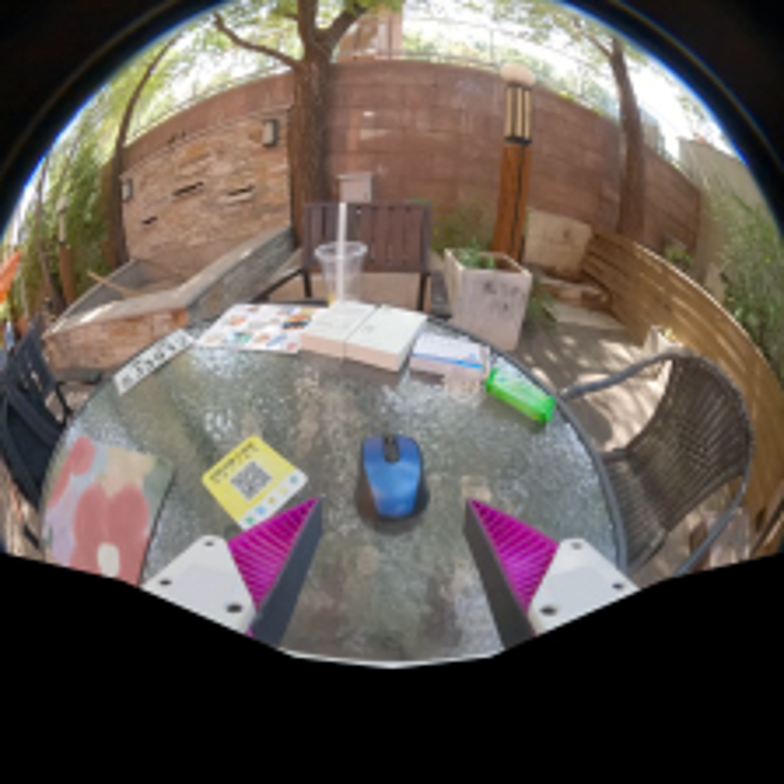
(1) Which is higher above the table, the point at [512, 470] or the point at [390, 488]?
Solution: The point at [390, 488] is higher.
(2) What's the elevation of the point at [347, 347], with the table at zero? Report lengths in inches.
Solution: It's 0.7 inches up.
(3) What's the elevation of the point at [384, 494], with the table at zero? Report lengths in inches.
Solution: It's 1.2 inches up.
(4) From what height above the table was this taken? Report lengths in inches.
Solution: The camera is at 9.6 inches.
